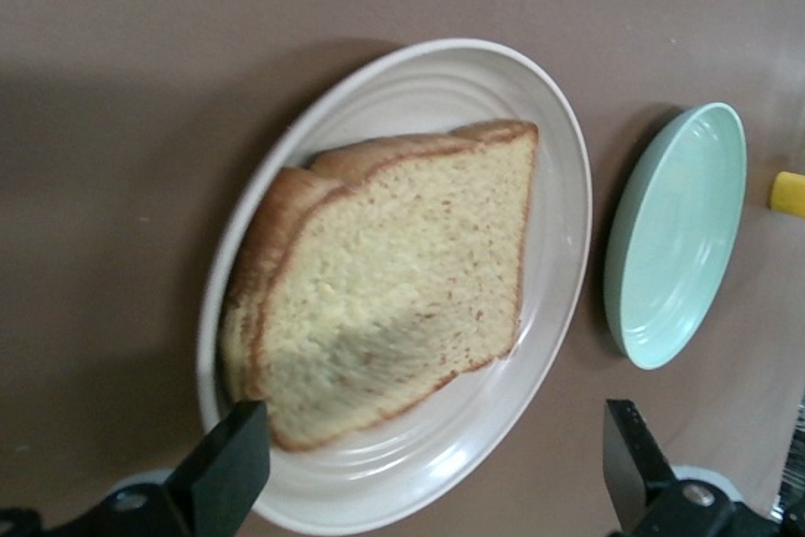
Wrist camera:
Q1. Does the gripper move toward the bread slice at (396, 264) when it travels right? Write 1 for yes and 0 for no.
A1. 0

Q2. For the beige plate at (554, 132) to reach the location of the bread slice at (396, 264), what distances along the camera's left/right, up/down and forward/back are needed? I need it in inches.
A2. 2.6in left; 2.2in down; 2.4in back

